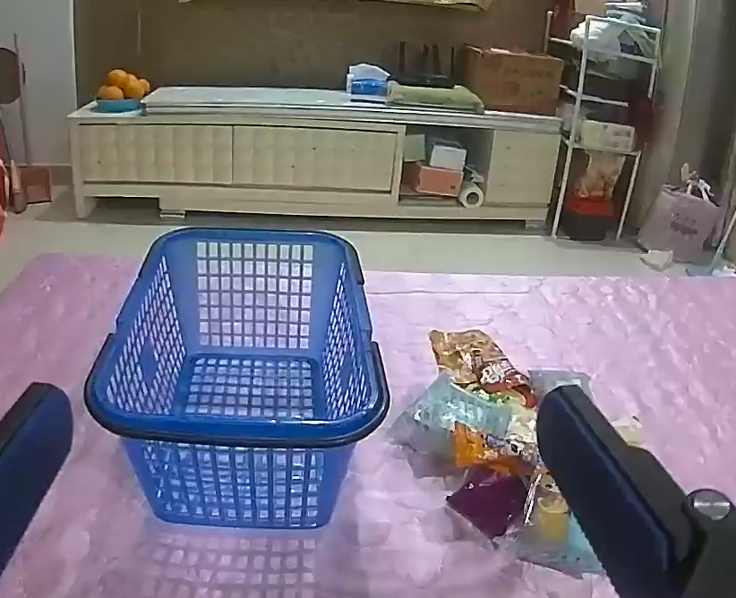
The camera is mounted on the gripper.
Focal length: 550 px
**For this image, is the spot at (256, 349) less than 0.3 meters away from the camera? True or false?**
false

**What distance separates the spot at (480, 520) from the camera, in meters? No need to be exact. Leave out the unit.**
0.36

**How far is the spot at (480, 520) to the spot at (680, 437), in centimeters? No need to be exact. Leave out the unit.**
21

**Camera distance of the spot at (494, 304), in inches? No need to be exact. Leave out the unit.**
25

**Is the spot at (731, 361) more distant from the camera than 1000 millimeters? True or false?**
false

